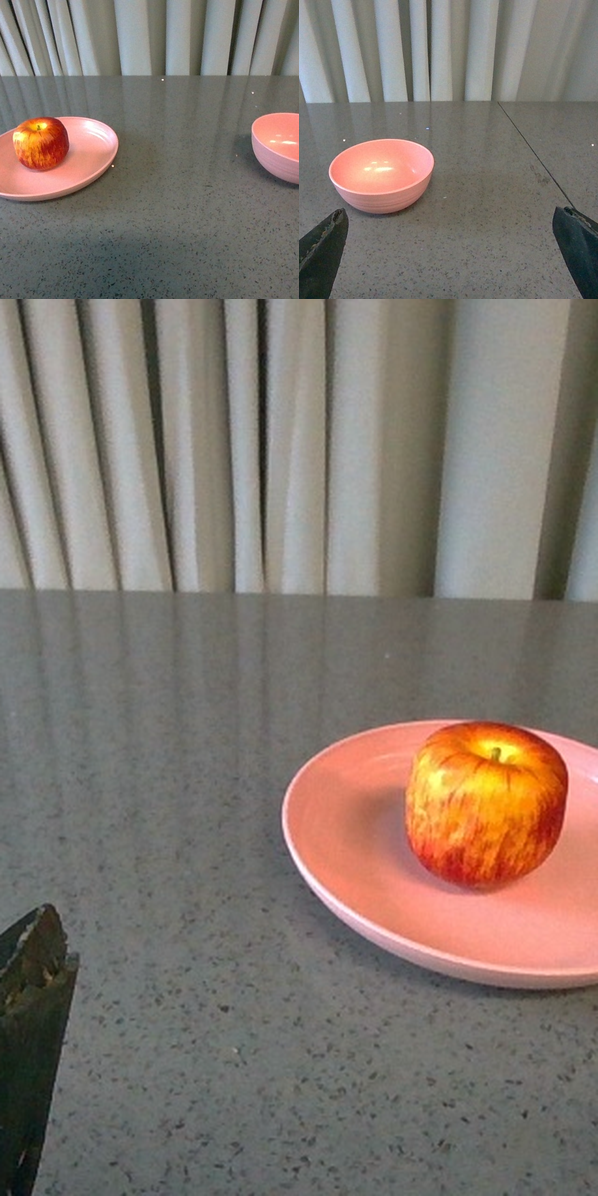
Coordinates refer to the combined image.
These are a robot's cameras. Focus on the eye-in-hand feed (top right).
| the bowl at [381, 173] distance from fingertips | 12in. |
